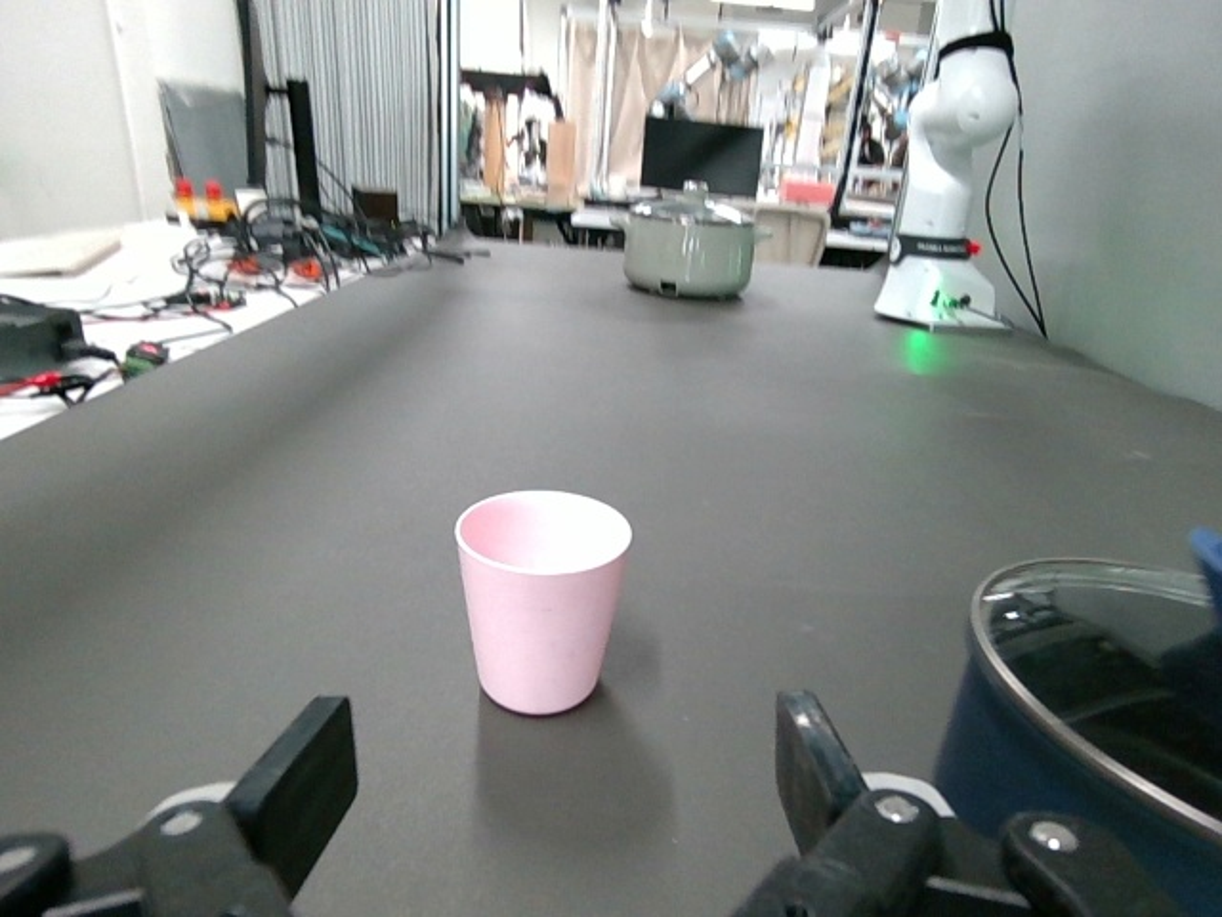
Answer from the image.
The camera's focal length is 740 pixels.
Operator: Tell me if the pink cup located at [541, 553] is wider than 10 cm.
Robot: no
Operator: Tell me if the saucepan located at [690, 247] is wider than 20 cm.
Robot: yes
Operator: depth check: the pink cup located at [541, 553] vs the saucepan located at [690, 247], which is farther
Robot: saucepan
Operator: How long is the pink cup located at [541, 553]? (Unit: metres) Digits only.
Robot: 0.101
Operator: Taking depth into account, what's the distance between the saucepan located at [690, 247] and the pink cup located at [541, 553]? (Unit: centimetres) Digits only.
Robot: 104.9
